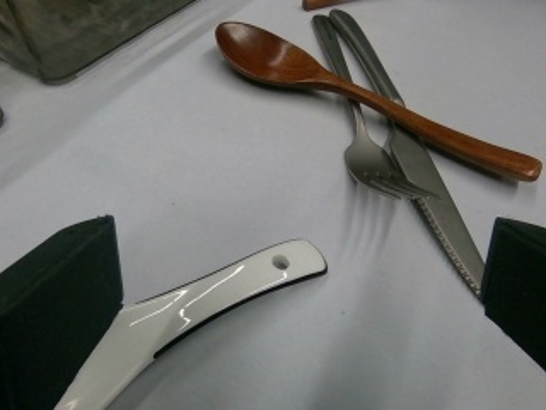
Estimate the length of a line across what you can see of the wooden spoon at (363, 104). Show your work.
True size ≈ 17.6 cm
Opposite edges: (216, 34), (522, 180)
Size in the image = √((522 - 216)² + (180 - 34)²) = 339 px
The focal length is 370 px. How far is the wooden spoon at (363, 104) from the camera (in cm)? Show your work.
Distance = focal length × true size / size in the image = 370 × 17.6 / 339 = 19.2 cm
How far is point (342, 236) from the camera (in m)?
0.15
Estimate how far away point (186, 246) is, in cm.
14.6
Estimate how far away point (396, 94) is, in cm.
21.1
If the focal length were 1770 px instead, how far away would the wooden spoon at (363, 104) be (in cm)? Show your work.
Distance = focal length × true size / size in the image = 1770 × 17.6 / 339 = 91.9 cm
